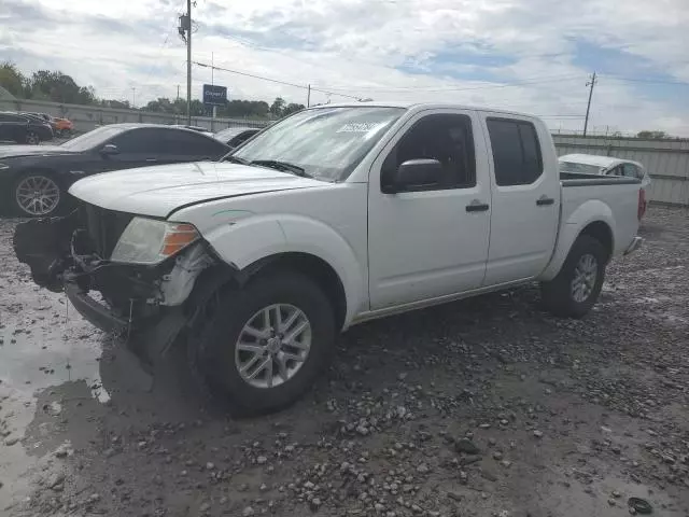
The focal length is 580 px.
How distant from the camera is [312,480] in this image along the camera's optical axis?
9.43 feet

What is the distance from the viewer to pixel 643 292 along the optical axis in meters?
7.18

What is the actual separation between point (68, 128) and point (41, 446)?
34.9 m

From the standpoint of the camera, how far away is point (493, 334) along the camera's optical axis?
202 inches

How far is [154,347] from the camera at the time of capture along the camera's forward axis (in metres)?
2.98

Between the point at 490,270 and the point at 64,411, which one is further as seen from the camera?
the point at 490,270

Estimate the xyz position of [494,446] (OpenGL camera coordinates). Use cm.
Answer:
(85, -106, -328)

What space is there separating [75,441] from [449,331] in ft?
10.2

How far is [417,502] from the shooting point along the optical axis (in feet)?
9.04

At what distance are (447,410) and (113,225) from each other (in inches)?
91.9

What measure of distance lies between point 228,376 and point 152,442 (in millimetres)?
529

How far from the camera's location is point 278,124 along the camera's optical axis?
5027mm

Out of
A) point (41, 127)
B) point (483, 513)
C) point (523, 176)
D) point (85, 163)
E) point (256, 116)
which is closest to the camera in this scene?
point (483, 513)

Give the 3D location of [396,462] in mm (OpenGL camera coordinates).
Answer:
(277, -1081, -3066)

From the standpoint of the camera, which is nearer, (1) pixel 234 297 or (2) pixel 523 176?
(1) pixel 234 297

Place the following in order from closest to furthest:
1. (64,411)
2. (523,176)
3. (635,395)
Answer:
(64,411) → (635,395) → (523,176)

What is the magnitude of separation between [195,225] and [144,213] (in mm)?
344

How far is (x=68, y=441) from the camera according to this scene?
311 centimetres

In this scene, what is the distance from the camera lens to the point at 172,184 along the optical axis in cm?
351

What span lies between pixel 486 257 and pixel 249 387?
7.34ft

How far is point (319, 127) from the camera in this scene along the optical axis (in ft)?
14.6

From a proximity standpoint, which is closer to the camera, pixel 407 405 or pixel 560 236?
pixel 407 405

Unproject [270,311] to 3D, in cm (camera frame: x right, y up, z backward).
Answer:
(-43, -31, -337)
